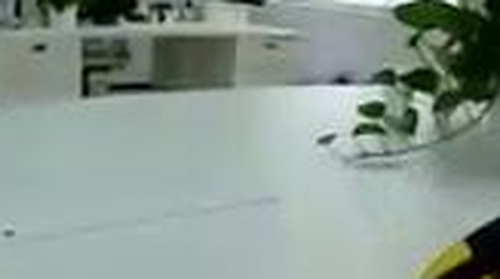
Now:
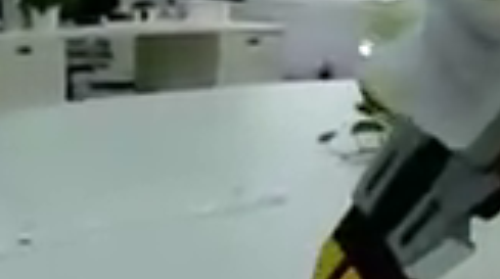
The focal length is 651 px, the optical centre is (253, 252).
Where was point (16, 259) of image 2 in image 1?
[0, 251]
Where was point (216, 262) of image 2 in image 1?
[199, 260]
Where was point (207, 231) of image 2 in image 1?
[194, 230]
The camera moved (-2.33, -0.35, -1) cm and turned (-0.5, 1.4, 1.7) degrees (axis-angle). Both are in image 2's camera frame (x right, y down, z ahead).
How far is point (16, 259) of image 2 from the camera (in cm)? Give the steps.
In image 1: (0, 251)
Lens distortion: too large to triangulate
Estimated depth ~ 48.0 cm
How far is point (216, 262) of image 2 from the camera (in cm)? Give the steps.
In image 1: (199, 260)
Lens distortion: small
Without the rotation = (199, 260) rotated by (0.5, -1.4, -1.7) degrees = (183, 256)
Shift in x = 183 - 216 = -33 px
Pixels from centre = 183 - 253 = -70 px
Depth = (focal length * move right - pixels from centre * move ahead) / shift = (651 * (-2.33) - (-70) * (-1)) / (-33) = (-1516.83 - 70) / (-33) = -1586.83 / (-33) = 48.1 cm
